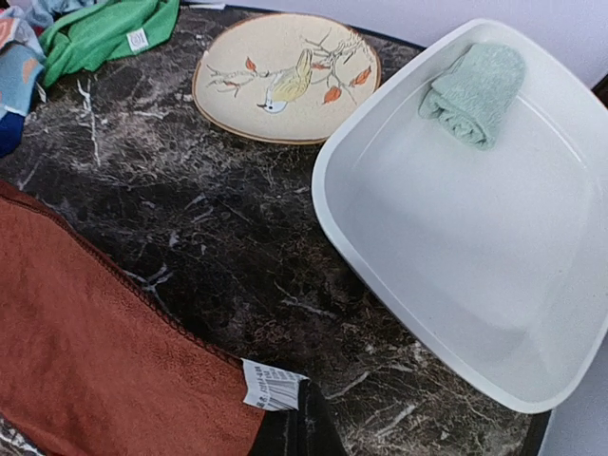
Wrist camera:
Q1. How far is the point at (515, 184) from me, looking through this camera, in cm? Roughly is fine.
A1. 29

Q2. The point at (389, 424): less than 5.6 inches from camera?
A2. No.

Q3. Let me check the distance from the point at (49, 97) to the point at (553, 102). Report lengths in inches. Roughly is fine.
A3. 26

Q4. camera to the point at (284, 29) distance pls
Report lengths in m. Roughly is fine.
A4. 0.34

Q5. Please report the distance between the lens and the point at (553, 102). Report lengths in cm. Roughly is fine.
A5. 29

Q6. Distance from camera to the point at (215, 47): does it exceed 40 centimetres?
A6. No.

